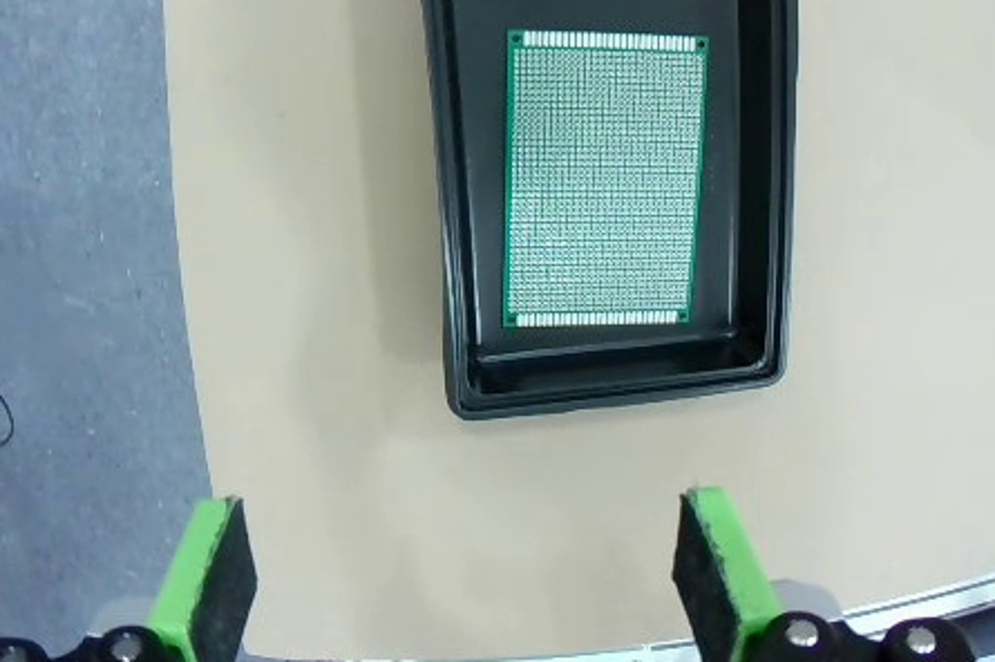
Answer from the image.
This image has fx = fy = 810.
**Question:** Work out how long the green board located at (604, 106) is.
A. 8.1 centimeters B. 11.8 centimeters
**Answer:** B. 11.8 centimeters

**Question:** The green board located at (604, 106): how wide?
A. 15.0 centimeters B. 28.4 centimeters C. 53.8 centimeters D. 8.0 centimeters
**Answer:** D. 8.0 centimeters

